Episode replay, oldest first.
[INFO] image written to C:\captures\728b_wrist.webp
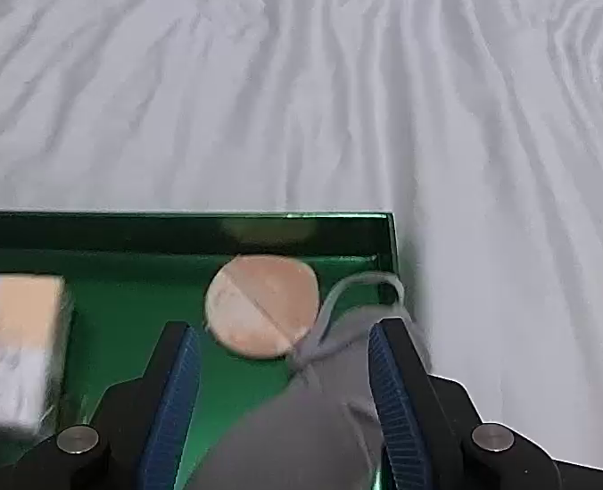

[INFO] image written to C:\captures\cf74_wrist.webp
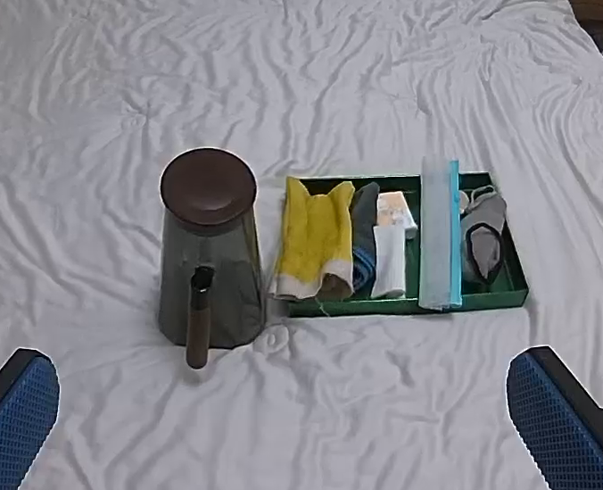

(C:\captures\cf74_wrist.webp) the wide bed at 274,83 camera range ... 970 mm
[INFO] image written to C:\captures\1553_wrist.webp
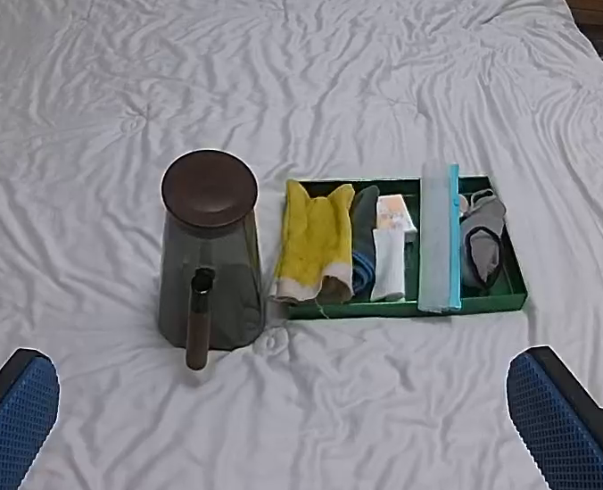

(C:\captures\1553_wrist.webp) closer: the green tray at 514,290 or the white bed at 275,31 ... The green tray
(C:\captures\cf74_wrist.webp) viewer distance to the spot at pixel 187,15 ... 1173 mm
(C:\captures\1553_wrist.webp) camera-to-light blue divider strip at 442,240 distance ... 695 mm
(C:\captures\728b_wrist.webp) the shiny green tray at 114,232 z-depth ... 291 mm
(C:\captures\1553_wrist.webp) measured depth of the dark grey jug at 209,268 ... 521 mm
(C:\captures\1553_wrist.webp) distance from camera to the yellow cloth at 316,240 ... 678 mm
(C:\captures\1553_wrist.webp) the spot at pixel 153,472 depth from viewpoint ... 520 mm
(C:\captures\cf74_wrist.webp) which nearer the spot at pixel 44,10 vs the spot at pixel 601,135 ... The spot at pixel 601,135
